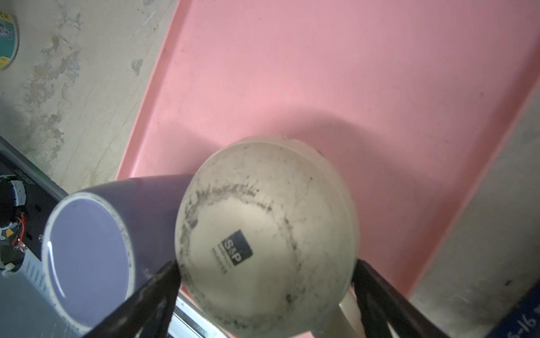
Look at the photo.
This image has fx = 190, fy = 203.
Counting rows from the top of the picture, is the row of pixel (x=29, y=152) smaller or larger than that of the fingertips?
The row number is smaller for pixel (x=29, y=152).
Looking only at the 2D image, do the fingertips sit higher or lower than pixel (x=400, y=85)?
In the 2D image, the fingertips appear lower than pixel (x=400, y=85).
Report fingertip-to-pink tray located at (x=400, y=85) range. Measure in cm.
The gap is 14.8 centimetres.
